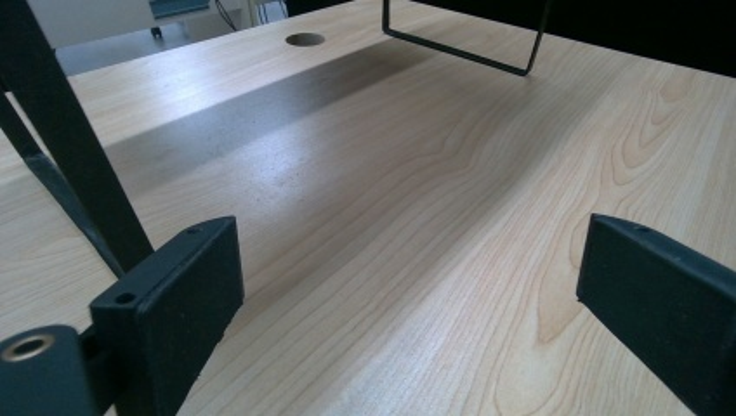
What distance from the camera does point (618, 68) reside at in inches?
15.57

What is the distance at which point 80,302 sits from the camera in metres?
0.164

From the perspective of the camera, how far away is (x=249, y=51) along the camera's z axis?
39.7 centimetres

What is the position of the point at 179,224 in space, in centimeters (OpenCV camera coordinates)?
(-10.1, 0.9, 20.1)

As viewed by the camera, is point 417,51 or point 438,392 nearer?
point 438,392

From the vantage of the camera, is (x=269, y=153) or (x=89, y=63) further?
(x=89, y=63)

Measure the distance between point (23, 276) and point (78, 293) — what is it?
0.106 feet

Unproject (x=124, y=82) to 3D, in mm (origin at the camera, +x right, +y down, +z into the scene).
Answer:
(-215, -111, 330)

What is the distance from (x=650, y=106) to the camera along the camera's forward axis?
1.061 ft

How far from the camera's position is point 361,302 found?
167 millimetres

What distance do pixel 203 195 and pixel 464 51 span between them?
318 mm

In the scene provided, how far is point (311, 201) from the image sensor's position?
217 mm

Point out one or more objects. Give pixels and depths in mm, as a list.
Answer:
- shelf leg [70,148]: 96 mm

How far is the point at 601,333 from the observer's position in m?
0.158

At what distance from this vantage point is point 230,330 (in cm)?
15.5

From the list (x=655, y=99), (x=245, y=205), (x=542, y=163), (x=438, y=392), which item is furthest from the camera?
(x=655, y=99)

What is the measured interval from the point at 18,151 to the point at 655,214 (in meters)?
0.389

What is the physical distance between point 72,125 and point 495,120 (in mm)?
273
